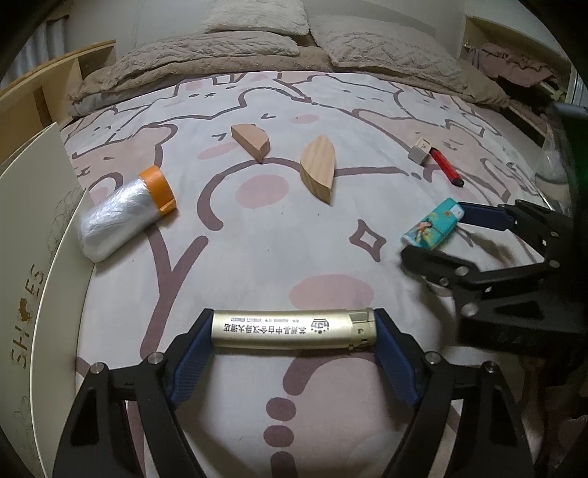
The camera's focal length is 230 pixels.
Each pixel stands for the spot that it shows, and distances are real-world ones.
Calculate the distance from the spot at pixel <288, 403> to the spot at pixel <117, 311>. Roughly 12.0 cm
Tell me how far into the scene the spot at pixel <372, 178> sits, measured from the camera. Roughly 19.6 cm
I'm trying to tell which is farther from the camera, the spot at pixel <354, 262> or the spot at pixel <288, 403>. The spot at pixel <354, 262>
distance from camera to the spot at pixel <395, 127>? Roughly 28.8 cm
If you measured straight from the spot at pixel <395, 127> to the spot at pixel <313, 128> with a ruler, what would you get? Roughly 14.3 cm
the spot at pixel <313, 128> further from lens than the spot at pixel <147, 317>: Yep
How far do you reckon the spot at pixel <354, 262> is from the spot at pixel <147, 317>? Roughly 13.4 cm
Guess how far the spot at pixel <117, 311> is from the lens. Roughly 11.3 cm
